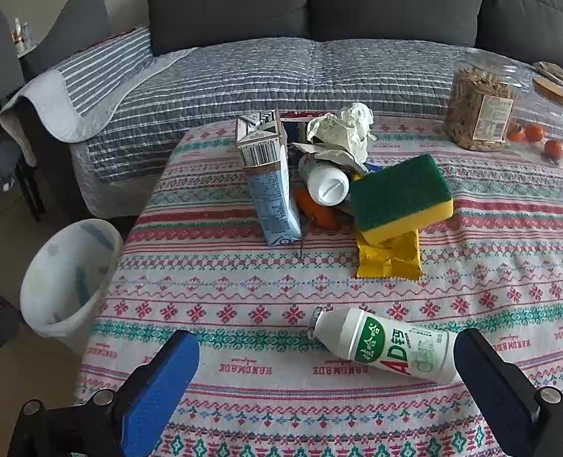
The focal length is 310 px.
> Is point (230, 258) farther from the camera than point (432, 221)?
yep
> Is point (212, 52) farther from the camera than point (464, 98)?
yep
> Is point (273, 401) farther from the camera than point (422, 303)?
nope
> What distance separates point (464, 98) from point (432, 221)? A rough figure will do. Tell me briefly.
Best guess: 26 centimeters.
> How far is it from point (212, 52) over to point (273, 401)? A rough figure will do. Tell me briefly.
Roughly 87 centimeters.
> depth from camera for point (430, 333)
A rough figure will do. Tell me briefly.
Its depth is about 18 centimeters.
